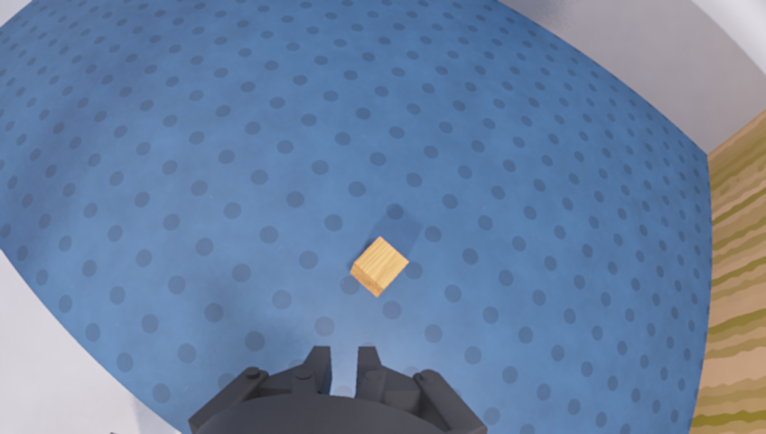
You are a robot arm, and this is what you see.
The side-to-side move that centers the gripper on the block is 0.014 m to the right.
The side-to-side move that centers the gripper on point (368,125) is 0.003 m to the right.
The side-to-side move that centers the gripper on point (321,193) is 0.048 m to the left.
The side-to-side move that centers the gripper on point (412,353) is 0.047 m to the right.
